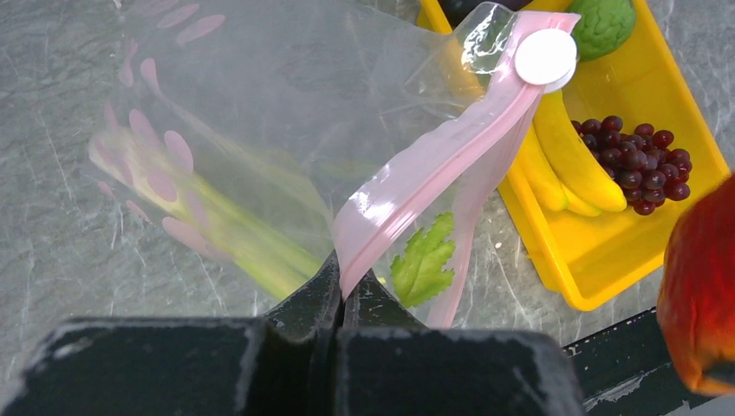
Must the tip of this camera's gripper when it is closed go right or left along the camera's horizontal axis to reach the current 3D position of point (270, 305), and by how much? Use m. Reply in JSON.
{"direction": "left", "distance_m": 0.088}

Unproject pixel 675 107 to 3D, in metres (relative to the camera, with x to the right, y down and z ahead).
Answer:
(0.352, -0.117, 0.421)

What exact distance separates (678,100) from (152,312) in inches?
23.47

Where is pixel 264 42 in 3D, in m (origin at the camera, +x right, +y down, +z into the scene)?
(-0.106, -0.176, 0.389)

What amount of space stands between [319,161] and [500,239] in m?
0.220

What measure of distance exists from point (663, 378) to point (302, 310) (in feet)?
1.760

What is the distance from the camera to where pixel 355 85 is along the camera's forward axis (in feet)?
1.284

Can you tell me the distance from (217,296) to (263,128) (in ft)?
0.553

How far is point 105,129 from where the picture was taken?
0.354m

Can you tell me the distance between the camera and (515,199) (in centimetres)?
39.6

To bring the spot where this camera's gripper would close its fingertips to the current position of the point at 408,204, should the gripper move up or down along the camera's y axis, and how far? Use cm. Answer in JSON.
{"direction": "up", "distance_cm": 1.9}

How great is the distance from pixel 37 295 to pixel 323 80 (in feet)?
1.094

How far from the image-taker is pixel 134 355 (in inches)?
1.26

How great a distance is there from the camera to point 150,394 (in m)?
0.030

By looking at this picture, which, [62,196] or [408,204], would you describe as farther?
[62,196]

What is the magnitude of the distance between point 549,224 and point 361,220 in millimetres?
380

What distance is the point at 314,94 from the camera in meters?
0.384

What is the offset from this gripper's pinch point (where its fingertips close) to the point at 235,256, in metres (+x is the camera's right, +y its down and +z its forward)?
(-0.112, 0.024, 0.186)

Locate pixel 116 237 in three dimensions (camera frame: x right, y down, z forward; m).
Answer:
(-0.234, 0.026, 0.348)

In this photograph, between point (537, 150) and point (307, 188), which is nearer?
point (307, 188)

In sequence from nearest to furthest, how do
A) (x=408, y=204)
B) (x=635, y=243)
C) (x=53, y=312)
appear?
(x=408, y=204) < (x=53, y=312) < (x=635, y=243)

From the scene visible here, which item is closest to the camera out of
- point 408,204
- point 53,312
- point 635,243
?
point 408,204

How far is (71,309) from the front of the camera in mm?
335

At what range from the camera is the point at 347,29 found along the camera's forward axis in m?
0.406

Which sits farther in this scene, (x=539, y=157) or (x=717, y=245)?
(x=539, y=157)

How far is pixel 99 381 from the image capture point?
0.031 metres

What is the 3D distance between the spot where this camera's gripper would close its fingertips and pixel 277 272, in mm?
190
